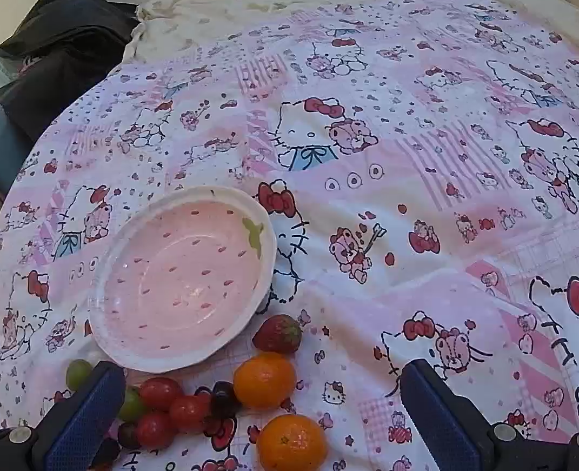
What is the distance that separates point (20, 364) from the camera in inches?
10.11

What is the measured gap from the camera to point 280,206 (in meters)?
0.321

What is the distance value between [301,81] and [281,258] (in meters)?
0.288

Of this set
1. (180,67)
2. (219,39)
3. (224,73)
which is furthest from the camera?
(219,39)

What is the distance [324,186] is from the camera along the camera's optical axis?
1.032ft

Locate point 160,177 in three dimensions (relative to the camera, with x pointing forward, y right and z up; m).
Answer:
(0.401, -0.163, 0.077)

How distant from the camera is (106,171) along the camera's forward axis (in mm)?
444

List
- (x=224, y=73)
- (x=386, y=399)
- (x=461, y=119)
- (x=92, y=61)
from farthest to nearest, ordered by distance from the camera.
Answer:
(x=92, y=61)
(x=224, y=73)
(x=461, y=119)
(x=386, y=399)

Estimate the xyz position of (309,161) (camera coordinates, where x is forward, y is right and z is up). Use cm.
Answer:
(34.2, 2.1, 7.7)

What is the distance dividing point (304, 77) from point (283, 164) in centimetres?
19.2

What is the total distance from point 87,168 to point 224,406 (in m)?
0.441

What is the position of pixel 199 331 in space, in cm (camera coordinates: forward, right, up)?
(27.0, -7.7, -8.2)

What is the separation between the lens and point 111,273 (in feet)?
1.042

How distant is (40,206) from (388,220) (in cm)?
48.9

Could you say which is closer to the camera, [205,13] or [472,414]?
[472,414]

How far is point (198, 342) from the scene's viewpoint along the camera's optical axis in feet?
0.851

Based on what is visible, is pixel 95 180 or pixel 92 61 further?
pixel 92 61

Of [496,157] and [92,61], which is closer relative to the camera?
[496,157]

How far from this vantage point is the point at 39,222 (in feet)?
1.278

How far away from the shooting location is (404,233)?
26.6cm

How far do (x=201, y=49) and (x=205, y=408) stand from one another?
0.815 metres

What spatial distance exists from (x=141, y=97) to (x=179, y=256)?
45.4 centimetres

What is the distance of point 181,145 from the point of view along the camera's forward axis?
0.442 meters
